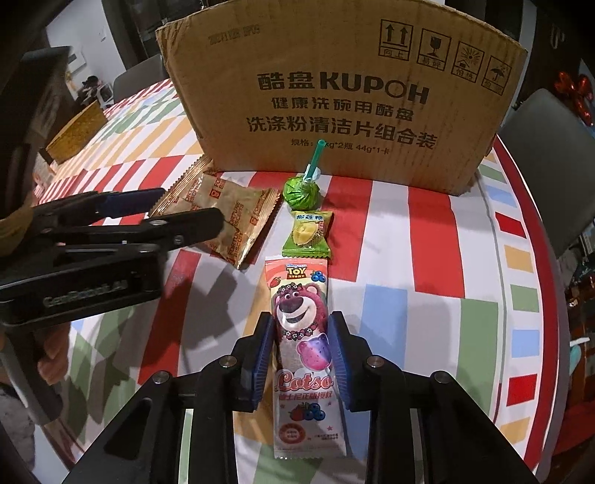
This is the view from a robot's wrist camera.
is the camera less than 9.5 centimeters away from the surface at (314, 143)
No.
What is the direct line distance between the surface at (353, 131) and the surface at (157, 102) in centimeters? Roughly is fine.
52 centimeters
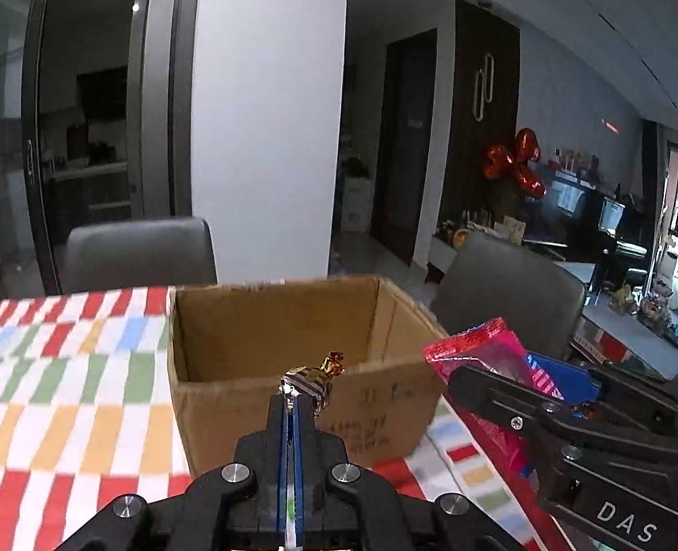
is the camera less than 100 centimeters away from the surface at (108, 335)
Yes.
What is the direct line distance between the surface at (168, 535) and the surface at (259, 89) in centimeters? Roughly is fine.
143 centimeters
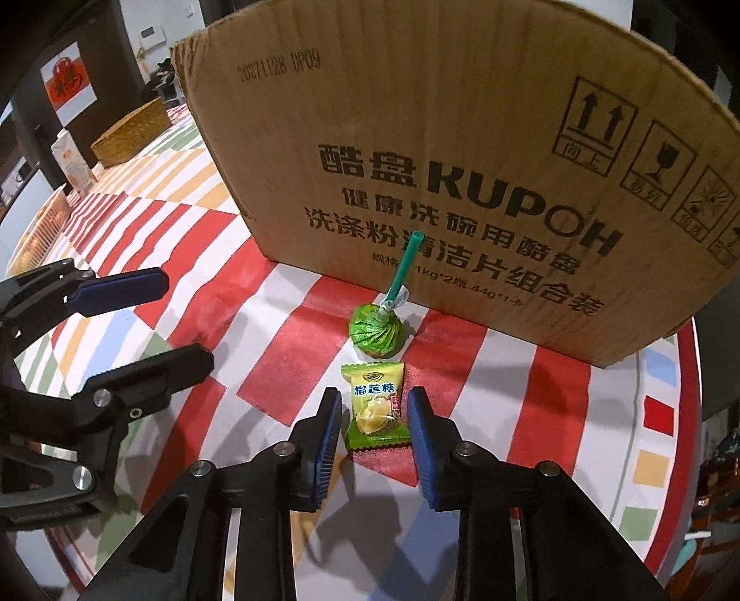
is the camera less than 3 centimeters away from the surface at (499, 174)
No.
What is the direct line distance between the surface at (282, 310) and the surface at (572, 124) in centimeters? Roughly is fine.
16 centimeters
